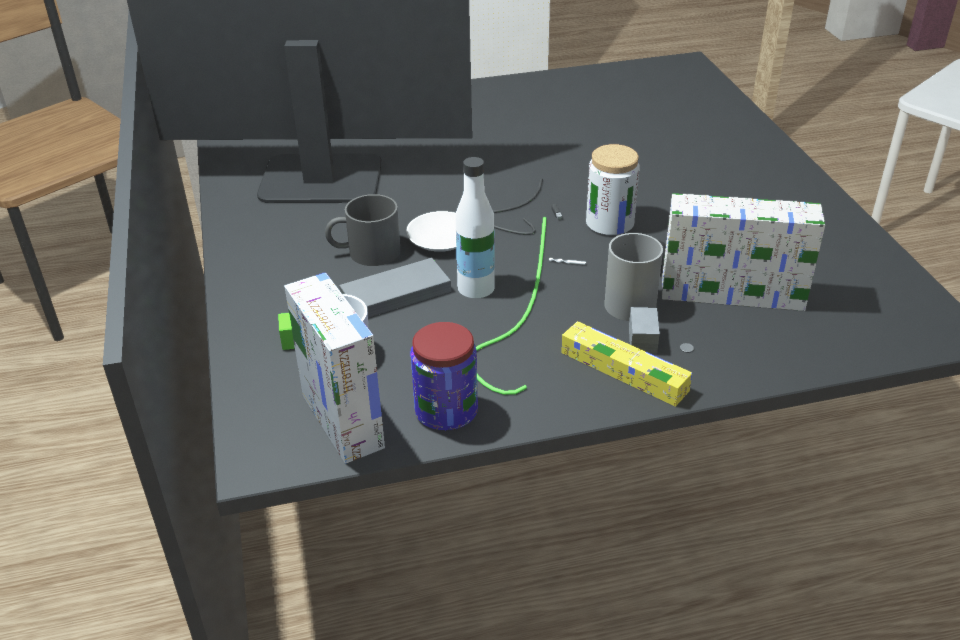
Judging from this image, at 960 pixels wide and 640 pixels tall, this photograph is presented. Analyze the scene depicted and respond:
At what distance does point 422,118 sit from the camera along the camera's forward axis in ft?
6.000

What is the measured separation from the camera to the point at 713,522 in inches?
88.53

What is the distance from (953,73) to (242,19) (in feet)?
7.266

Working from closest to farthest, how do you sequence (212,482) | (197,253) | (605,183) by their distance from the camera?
(605,183)
(212,482)
(197,253)

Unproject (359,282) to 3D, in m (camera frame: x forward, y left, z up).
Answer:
(1.613, 0.193, 0.060)

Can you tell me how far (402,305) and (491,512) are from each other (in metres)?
0.837

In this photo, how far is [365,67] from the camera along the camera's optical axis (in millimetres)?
1769

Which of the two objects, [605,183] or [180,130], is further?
[180,130]

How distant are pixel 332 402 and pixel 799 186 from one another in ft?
3.409

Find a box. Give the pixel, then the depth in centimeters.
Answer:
(336, 366), 123.2 centimeters

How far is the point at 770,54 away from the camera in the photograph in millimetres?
3341

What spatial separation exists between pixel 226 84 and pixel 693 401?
99.5cm

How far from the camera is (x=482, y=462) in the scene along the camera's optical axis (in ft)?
4.466

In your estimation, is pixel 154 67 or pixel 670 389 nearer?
pixel 670 389

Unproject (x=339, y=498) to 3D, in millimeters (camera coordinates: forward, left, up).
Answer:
(2320, 324, -411)

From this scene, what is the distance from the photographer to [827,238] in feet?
5.691

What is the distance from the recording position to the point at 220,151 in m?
2.009

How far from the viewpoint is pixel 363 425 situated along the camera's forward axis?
1311 mm
